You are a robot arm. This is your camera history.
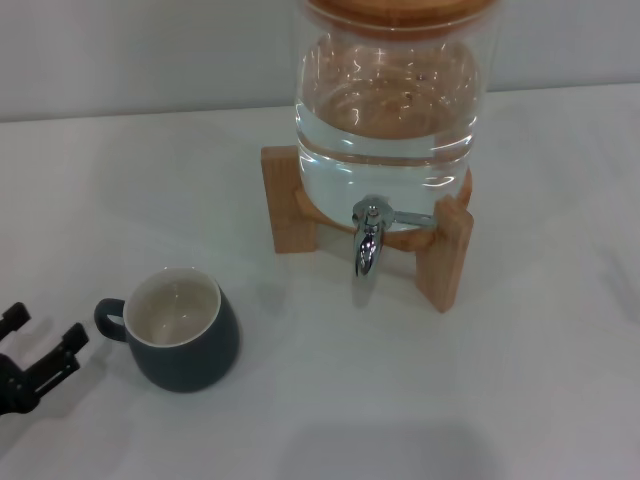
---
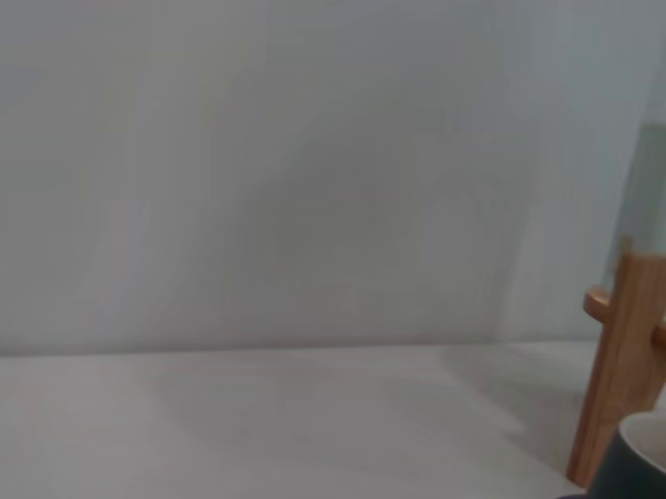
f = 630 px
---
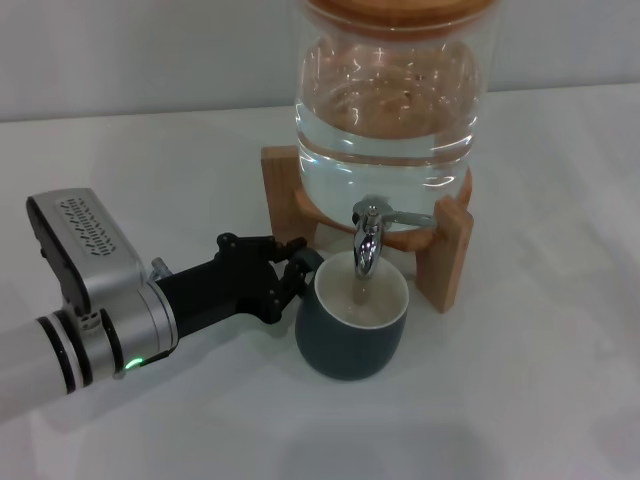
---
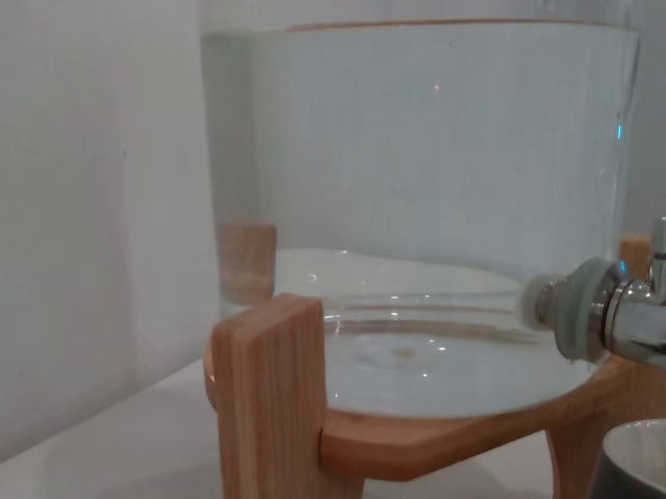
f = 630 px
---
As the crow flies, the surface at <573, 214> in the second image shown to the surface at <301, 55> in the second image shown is 33.5 centimeters.
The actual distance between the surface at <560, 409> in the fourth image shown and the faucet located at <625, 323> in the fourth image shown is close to 3.9 centimeters.
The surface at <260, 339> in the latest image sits 16.3 centimeters from the camera.
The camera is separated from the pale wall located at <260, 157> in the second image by 50.0 centimeters.
